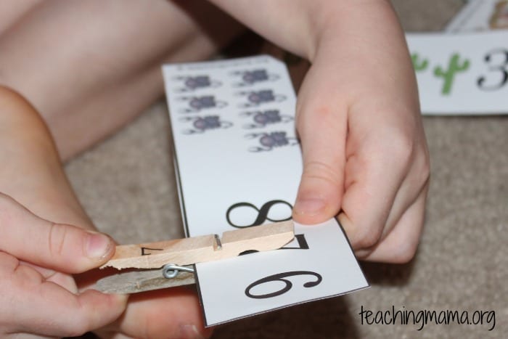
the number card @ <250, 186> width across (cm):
4.9
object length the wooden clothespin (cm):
7.2
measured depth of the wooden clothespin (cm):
37.3
